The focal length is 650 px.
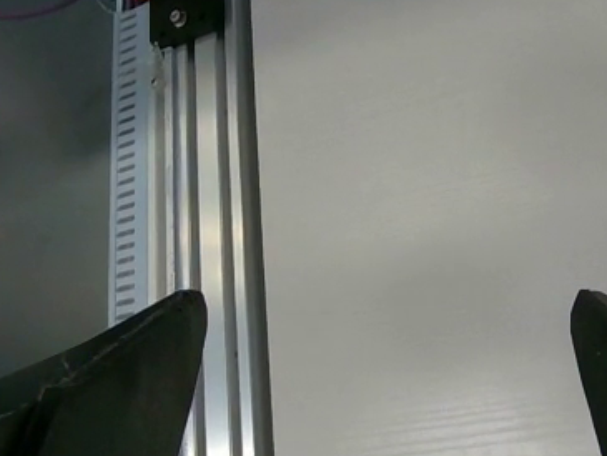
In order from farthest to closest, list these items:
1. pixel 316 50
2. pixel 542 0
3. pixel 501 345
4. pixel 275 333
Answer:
pixel 316 50 → pixel 275 333 → pixel 542 0 → pixel 501 345

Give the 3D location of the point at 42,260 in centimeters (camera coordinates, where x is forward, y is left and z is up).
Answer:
(58.0, 21.7, -2.7)

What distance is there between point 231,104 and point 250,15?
3.14 inches

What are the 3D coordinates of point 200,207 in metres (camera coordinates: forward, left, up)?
(0.500, 0.075, 0.016)

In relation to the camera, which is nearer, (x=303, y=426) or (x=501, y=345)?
(x=501, y=345)

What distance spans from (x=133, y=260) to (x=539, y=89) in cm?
32.6

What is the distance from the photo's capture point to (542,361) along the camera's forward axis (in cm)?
34.3

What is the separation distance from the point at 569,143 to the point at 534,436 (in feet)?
0.54

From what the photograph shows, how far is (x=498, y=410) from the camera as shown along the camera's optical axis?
35.0 centimetres

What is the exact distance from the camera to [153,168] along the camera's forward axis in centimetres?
53.3

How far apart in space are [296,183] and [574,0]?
0.22m

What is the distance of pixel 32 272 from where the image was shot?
0.58m

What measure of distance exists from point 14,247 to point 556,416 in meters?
0.48

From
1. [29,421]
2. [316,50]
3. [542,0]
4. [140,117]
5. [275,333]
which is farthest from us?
[140,117]

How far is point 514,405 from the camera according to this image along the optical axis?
346 millimetres

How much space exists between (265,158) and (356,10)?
0.409ft

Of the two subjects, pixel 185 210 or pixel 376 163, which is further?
pixel 185 210

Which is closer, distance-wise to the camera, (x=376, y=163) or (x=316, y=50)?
(x=376, y=163)

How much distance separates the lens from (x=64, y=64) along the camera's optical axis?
625mm

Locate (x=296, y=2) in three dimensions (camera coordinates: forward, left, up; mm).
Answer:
(496, 4, 171)

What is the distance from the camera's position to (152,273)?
510mm

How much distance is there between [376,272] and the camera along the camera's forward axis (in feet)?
1.34

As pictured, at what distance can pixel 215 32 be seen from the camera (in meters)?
0.53
